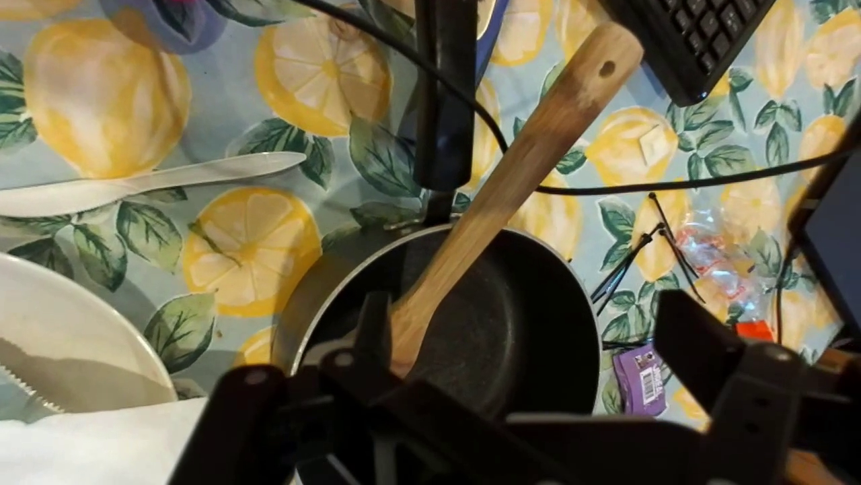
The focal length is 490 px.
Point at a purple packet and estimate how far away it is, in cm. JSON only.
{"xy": [639, 379], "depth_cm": 42.2}
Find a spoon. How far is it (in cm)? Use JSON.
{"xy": [511, 182], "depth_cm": 22.5}
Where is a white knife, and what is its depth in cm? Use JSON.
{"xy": [148, 185], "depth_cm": 25.8}
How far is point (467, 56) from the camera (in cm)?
20.8
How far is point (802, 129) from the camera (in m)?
0.474
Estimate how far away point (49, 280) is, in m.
0.226
